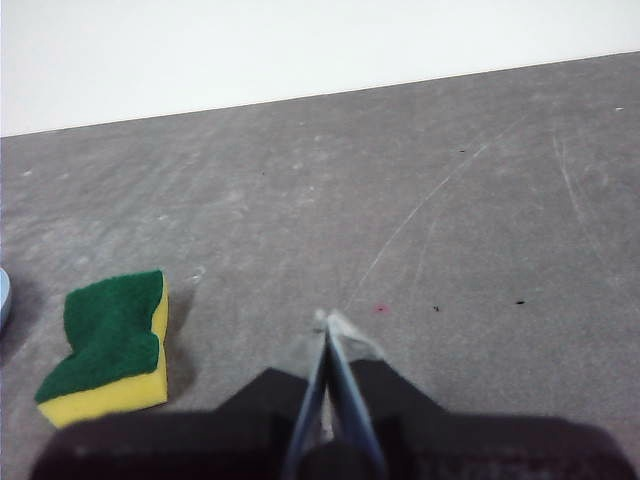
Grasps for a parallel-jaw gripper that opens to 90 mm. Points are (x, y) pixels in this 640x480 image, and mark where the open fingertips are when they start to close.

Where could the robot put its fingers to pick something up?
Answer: [[57, 353], [177, 333]]

